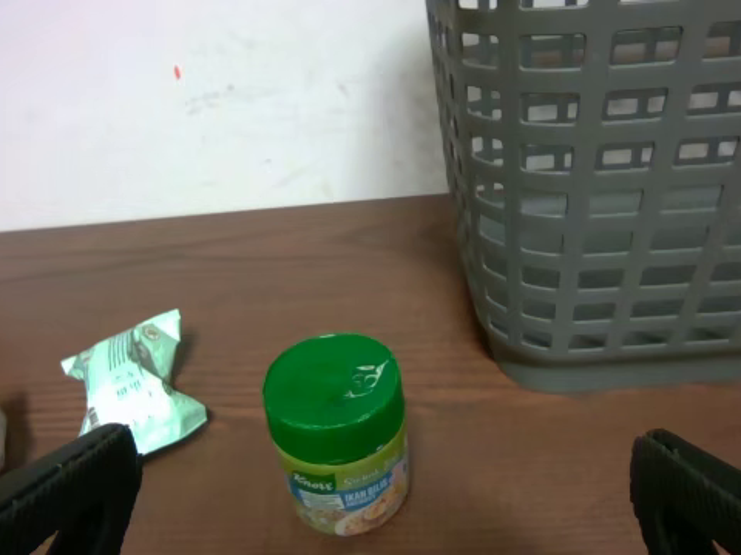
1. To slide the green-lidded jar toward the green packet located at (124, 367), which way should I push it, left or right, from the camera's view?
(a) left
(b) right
(a) left
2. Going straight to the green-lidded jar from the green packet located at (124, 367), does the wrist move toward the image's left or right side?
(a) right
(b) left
(a) right
